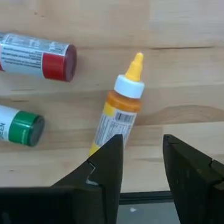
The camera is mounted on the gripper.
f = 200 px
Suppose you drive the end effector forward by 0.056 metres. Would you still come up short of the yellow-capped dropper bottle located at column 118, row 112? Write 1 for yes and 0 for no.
1

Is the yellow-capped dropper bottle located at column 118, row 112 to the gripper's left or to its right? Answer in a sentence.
Relative to my fingers, the yellow-capped dropper bottle located at column 118, row 112 is on my left.

